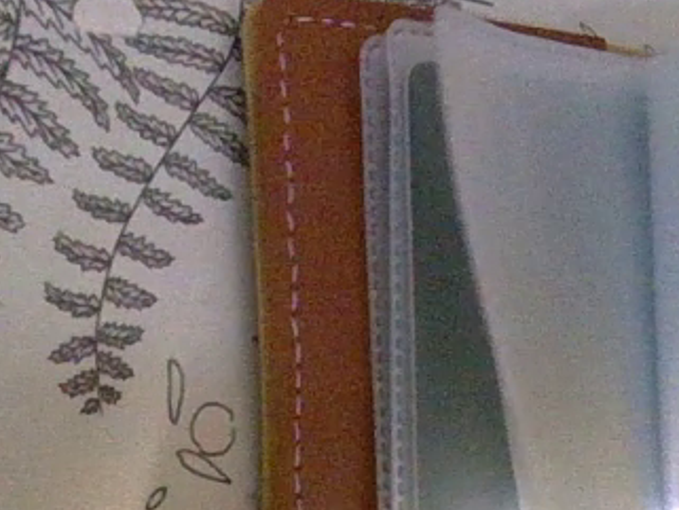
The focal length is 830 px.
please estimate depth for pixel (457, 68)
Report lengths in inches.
4.3 inches

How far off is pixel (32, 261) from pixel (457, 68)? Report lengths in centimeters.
5.9 centimeters

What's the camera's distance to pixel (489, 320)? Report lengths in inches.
4.3 inches

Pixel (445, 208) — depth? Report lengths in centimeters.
10.6 centimeters

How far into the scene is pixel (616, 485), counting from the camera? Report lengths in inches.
4.8 inches

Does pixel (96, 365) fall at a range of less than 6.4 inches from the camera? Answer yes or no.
yes

